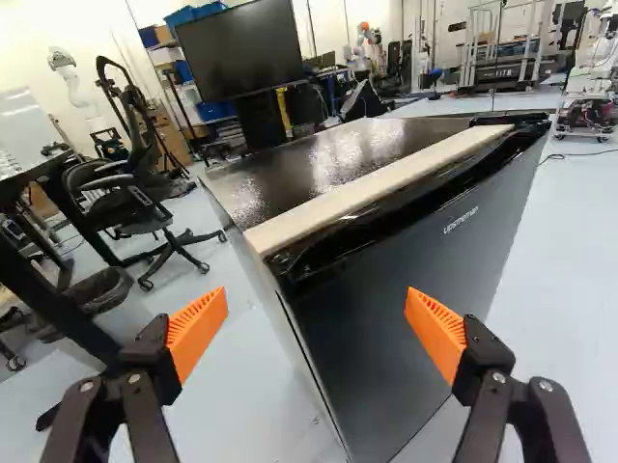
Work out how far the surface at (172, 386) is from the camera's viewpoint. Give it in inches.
roughly 4.5 in
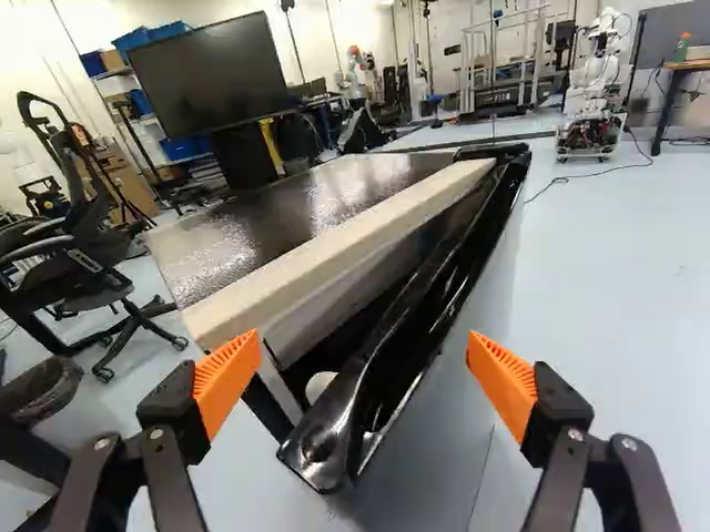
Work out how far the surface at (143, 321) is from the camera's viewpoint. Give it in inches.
roughly 56.1 in
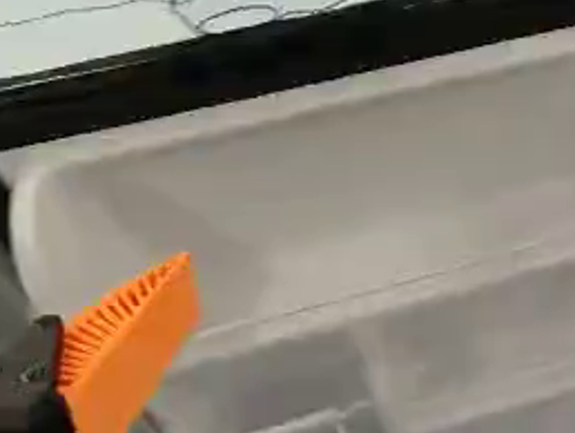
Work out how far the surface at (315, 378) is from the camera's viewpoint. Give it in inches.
roughly 15.4 in
